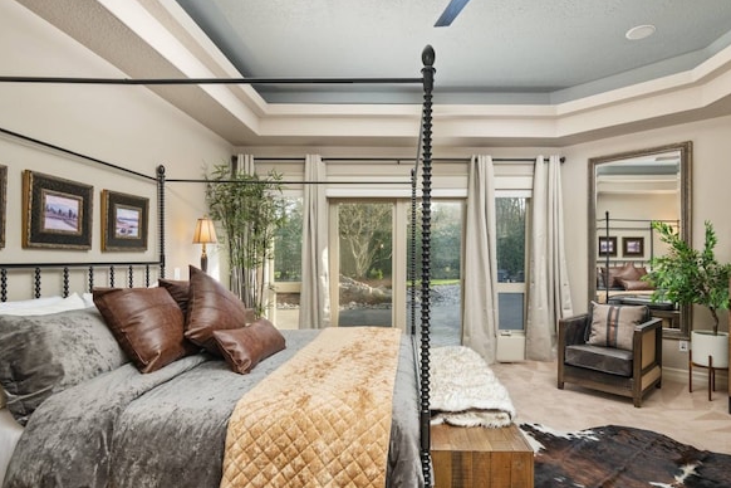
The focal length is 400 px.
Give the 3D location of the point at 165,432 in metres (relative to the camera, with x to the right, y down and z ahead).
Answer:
(-0.72, 0.67, 1.46)

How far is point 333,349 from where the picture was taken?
239 cm

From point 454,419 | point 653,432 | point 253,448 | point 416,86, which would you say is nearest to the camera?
point 253,448

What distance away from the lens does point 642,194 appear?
420 centimetres

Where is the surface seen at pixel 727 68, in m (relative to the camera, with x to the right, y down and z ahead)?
(2.83, -1.37, 3.03)

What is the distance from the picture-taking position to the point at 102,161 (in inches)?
102

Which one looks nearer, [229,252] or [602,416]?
[602,416]

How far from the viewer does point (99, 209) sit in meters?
2.63

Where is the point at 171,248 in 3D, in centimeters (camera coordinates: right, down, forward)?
(-166, 3, 344)

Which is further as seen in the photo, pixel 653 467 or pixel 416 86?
pixel 416 86

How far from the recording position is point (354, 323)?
4826 mm

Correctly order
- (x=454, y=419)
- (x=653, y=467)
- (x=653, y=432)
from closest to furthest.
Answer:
(x=454, y=419), (x=653, y=467), (x=653, y=432)

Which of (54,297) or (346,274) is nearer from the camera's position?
(54,297)

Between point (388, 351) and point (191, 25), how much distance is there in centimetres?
248

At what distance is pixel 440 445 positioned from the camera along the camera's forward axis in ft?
5.74

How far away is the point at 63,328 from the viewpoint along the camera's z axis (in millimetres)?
1690

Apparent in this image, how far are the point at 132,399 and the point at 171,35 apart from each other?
2267mm

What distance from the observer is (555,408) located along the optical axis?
317 cm

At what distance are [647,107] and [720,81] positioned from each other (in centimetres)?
55

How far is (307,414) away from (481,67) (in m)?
3.51

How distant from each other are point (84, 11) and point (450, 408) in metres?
2.76

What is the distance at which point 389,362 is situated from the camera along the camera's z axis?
2.10m

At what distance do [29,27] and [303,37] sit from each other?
179cm
